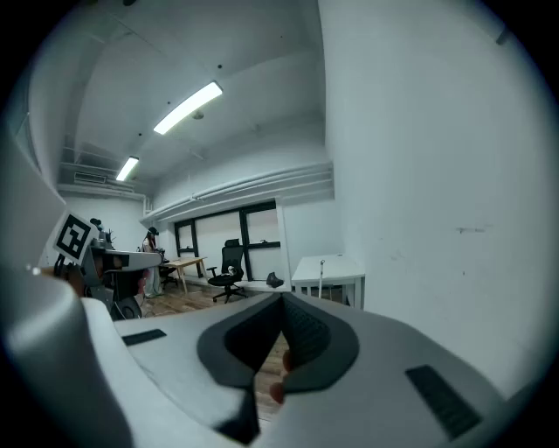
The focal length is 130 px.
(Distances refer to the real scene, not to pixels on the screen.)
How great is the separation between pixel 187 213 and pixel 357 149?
3974 millimetres

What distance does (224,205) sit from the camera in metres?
2.850

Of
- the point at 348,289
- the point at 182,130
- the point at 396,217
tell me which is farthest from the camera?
the point at 182,130

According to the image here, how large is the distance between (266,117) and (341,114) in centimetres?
198.3

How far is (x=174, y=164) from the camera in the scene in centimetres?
303.0

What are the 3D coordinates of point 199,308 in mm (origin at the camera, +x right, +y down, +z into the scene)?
(-1443, 1478, 1945)

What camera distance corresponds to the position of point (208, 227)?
3.384 metres

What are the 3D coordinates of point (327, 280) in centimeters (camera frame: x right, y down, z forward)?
(40.6, 45.5, 103.2)

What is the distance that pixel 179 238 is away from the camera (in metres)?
3.817

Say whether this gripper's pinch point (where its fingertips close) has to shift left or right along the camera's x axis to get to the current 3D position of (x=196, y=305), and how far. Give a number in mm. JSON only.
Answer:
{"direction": "left", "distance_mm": 1565}

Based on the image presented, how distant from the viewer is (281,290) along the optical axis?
2.476m

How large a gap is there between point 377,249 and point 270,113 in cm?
283.8

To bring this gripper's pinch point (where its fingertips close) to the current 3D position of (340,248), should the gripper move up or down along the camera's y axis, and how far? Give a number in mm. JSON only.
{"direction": "down", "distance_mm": 330}

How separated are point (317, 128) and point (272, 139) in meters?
0.908

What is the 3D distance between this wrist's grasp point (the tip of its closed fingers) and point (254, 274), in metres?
3.133

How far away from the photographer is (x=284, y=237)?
2.455m

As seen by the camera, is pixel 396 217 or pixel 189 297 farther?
pixel 189 297

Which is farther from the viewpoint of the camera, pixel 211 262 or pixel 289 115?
pixel 211 262

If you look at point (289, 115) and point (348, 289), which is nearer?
point (348, 289)

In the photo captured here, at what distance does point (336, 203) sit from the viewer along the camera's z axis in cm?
207.6

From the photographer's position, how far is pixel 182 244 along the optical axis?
3765 mm

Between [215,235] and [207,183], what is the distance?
53.49 inches

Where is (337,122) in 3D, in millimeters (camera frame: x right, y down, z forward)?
(566, -1019, 1037)

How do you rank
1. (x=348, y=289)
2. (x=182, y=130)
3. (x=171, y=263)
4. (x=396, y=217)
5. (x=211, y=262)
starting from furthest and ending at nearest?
(x=211, y=262) > (x=171, y=263) > (x=182, y=130) > (x=348, y=289) > (x=396, y=217)

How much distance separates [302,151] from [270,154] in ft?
2.090

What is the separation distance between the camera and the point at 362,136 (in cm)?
64.9

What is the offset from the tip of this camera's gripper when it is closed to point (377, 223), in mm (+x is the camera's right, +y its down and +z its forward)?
(588, -69, 574)
